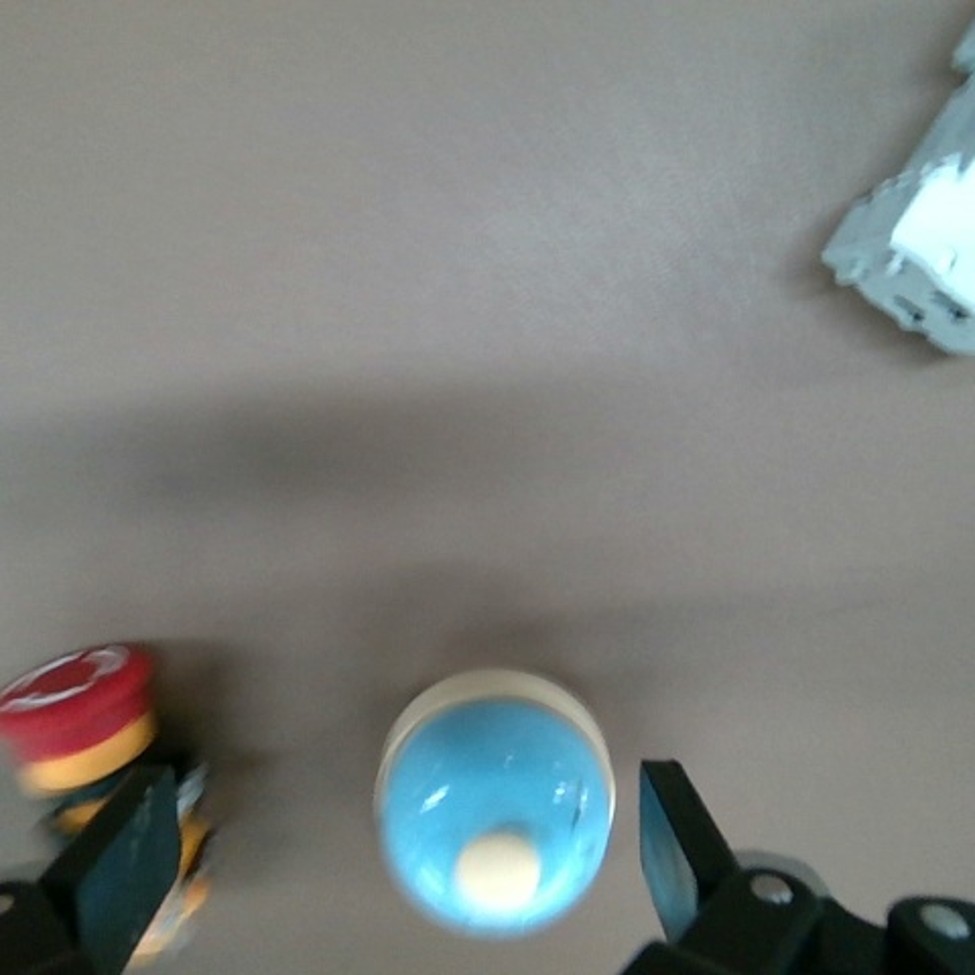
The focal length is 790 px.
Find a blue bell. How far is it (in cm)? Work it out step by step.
Pixel: (494, 799)
Endpoints: (494, 669), (494, 935)
Span in the image = 935 - 669 = 266 px
True span ≈ 6.4 cm
Distance = focal length * true span / span in the image = 790 * 6.4 / 266 = 19.0 cm
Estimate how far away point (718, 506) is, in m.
0.203
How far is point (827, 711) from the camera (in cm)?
21.3
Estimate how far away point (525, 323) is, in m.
0.196
